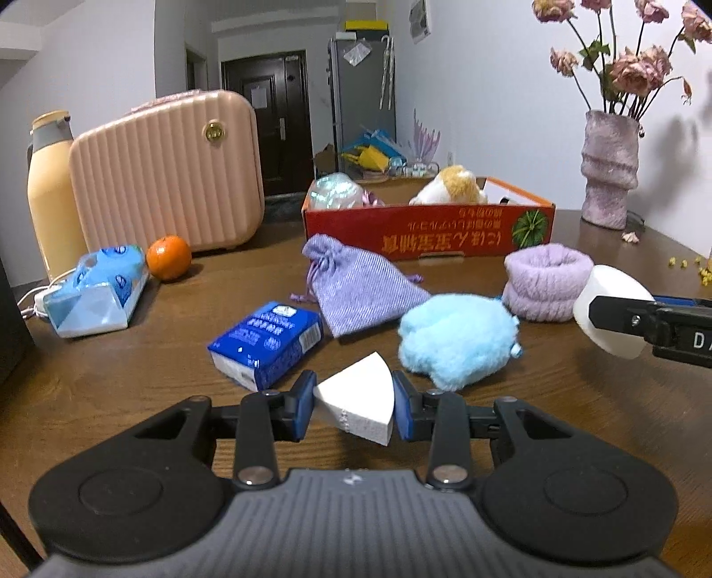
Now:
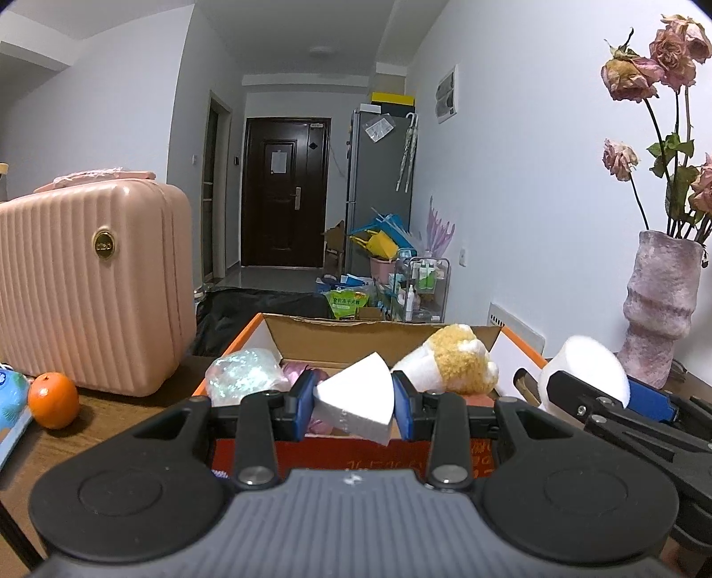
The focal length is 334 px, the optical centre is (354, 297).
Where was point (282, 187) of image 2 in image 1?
[265, 121]
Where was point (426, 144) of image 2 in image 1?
[404, 63]
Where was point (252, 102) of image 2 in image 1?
[225, 46]
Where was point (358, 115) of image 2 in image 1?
[334, 43]
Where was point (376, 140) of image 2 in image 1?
[355, 64]
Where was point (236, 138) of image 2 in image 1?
[214, 81]
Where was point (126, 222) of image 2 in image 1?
[233, 113]
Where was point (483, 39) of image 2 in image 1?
out of view
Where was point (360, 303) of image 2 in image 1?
hidden
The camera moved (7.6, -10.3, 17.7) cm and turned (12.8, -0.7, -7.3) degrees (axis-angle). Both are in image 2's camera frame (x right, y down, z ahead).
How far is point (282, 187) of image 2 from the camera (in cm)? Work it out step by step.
Same point in image 1: (265, 121)
Lens distortion: too large to triangulate
Estimated depth ≈ 438.5 cm
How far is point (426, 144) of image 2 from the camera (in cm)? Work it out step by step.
Same point in image 1: (404, 63)
Lens distortion: too large to triangulate
Estimated depth ≈ 239.5 cm
